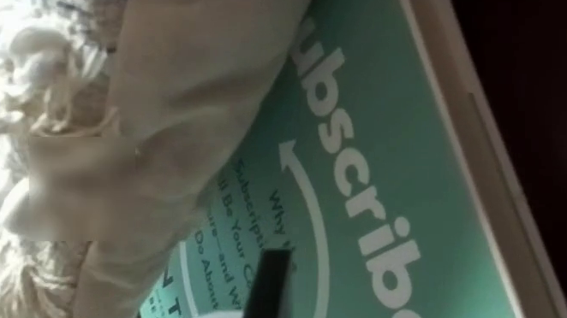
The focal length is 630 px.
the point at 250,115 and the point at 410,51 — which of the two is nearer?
the point at 410,51

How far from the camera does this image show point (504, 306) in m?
0.161

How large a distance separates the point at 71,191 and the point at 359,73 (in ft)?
0.314

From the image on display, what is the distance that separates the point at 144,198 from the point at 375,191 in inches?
2.83

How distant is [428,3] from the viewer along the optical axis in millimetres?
194

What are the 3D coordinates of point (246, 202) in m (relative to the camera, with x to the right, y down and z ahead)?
(-0.015, 0.018, 0.266)

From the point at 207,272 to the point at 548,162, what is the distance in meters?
0.167

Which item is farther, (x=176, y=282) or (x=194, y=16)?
(x=176, y=282)

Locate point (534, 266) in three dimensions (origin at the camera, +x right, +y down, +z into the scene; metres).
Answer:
(0.070, 0.030, 0.169)

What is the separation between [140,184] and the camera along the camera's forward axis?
0.627 ft

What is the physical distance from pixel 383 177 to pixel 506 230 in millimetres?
44

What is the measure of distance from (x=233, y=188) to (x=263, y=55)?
8.5 centimetres

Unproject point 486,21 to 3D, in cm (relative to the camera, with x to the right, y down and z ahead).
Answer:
(6.6, -4.5, 20.4)

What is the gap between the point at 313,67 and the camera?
0.226 m

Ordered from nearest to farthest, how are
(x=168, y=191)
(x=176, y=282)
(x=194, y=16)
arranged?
(x=194, y=16) → (x=168, y=191) → (x=176, y=282)

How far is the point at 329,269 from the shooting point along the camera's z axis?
222 mm

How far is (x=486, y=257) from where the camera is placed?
6.52 inches

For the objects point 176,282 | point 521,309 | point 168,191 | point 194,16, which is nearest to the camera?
point 521,309

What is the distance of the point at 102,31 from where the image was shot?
0.565 ft

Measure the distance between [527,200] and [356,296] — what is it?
64 millimetres

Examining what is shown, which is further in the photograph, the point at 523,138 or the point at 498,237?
the point at 523,138

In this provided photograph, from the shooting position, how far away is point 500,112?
19.9 cm

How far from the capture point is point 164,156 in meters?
0.193
